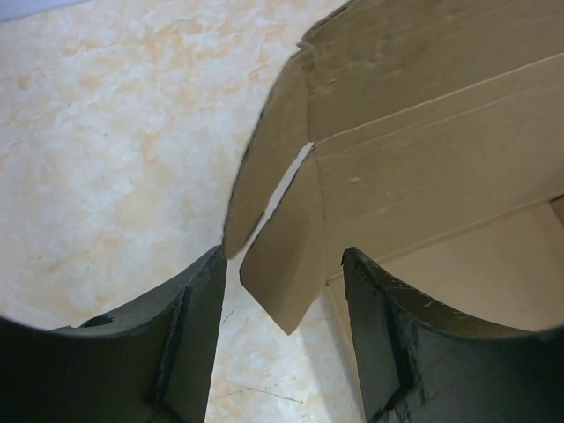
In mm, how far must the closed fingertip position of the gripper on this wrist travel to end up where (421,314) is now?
77

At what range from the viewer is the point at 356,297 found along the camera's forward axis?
0.12 m

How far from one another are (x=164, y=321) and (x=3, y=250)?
14.46 inches

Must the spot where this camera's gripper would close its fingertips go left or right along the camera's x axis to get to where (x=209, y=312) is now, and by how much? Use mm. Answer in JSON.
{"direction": "left", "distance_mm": 28}

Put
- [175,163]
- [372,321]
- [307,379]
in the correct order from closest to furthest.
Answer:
[372,321]
[307,379]
[175,163]

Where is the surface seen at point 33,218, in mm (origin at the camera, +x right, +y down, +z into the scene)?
(-260, 7, 350)

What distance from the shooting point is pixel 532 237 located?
34.7cm

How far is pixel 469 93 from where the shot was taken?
154 mm

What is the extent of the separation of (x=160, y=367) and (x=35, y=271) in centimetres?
34.4

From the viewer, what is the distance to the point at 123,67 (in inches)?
15.82

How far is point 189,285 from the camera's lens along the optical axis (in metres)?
0.10

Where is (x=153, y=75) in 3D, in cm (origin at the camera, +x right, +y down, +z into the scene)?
(-15.6, -16.0, 40.1)

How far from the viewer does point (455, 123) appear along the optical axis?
171mm

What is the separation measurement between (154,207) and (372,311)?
308 millimetres

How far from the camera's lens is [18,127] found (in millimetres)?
375

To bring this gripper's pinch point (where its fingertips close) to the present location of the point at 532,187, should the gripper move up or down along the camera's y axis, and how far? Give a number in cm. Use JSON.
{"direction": "up", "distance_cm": 4.0}

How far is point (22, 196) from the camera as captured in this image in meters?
0.35

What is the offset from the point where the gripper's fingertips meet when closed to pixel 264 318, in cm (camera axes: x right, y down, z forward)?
(-2.2, 8.5, 18.7)

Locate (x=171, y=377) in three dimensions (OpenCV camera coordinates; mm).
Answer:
(-27, 39, 80)

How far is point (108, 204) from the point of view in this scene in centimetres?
35.8

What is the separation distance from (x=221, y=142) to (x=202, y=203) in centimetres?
7.3

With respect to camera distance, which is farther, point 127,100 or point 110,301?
point 127,100

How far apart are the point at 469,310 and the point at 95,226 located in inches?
15.12

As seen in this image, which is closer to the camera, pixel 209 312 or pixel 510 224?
pixel 209 312

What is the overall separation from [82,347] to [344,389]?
0.32 m

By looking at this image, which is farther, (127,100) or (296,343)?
(127,100)

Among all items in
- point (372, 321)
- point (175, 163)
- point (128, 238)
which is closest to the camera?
point (372, 321)
